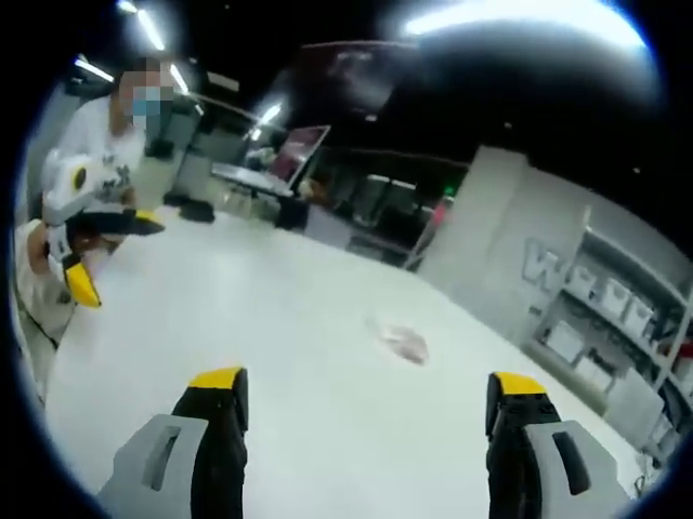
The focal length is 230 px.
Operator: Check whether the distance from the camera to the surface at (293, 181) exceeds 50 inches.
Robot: No
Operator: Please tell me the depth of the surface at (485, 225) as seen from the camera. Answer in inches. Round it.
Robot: 94
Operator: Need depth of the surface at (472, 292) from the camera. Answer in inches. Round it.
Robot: 96
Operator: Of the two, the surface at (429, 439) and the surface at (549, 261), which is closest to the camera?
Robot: surface at (429, 439)
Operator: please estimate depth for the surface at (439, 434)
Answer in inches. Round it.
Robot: 8
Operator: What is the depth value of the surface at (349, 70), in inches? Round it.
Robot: 22
